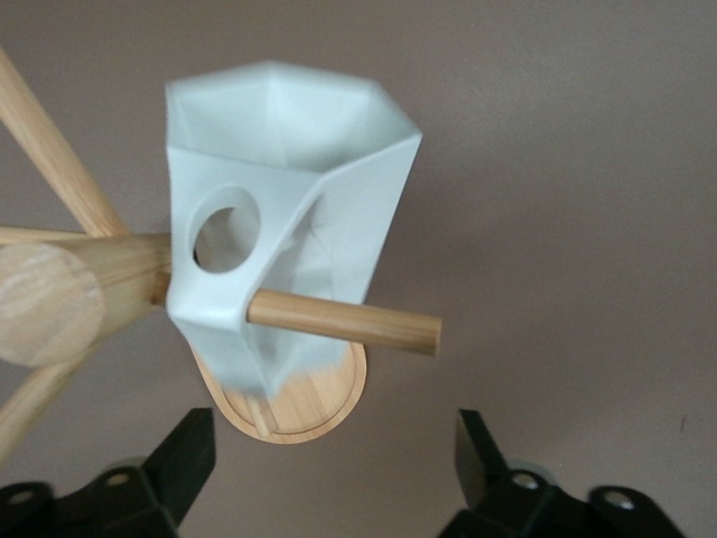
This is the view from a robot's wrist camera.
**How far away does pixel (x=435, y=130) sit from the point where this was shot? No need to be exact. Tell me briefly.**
Somewhere near 15 in.

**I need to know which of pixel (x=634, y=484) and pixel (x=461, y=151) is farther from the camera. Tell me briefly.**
Pixel (x=634, y=484), by depth.

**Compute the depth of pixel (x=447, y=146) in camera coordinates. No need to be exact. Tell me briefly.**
Estimated at 15 in.

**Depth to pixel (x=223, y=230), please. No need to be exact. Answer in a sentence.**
It's roughly 5 in from the lens.

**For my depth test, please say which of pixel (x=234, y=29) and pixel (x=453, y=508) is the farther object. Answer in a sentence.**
Pixel (x=453, y=508) is deeper.

